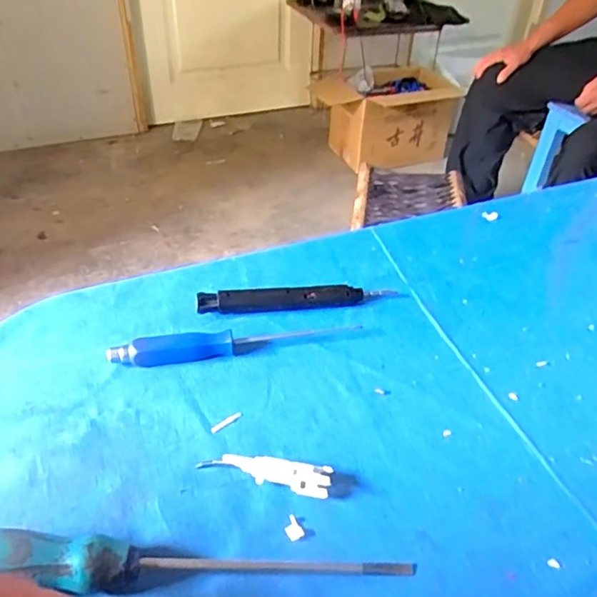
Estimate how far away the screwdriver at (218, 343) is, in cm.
43.8
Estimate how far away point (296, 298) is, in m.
0.473
